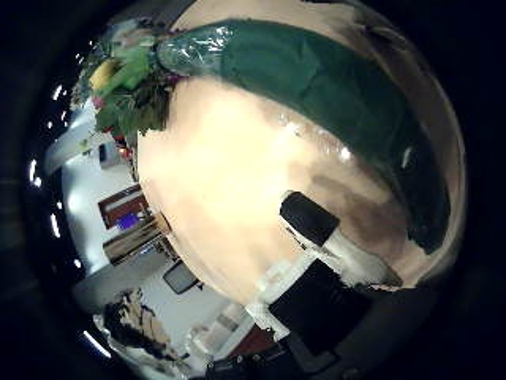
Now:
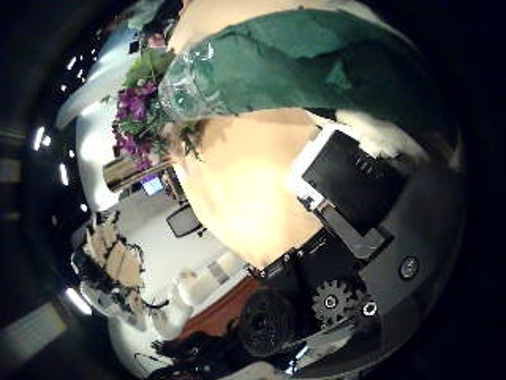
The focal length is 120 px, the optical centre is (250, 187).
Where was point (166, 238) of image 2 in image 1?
[168, 295]
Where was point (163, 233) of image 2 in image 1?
[164, 291]
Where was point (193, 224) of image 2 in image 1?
[191, 279]
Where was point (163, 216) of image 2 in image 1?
[159, 274]
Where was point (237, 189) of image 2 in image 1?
[225, 265]
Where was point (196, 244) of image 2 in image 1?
[198, 298]
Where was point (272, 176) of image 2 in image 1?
[244, 263]
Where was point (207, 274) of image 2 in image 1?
[218, 326]
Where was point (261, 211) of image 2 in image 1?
[245, 279]
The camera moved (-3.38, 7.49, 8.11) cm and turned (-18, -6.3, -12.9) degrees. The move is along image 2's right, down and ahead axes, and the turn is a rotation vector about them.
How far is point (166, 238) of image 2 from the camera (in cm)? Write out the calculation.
In image 1: (168, 295)
Lens distortion: too large to triangulate
Estimated depth: about 183.9 cm
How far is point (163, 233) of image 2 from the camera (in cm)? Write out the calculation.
In image 1: (164, 291)
Lens distortion: too large to triangulate
Estimated depth: about 188.4 cm
